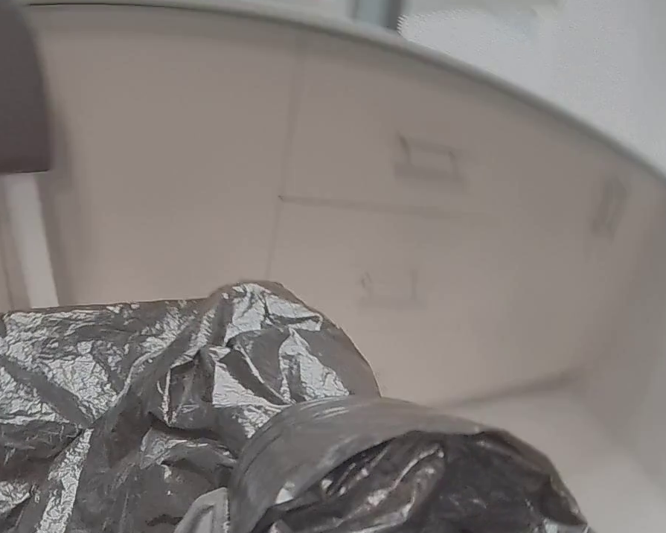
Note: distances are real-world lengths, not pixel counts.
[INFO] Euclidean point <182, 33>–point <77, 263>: 32 cm
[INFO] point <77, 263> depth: 43 cm
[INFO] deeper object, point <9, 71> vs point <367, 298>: point <367, 298>
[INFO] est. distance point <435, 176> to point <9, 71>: 58 cm
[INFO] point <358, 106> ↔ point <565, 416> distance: 124 cm
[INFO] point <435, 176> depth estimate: 62 cm
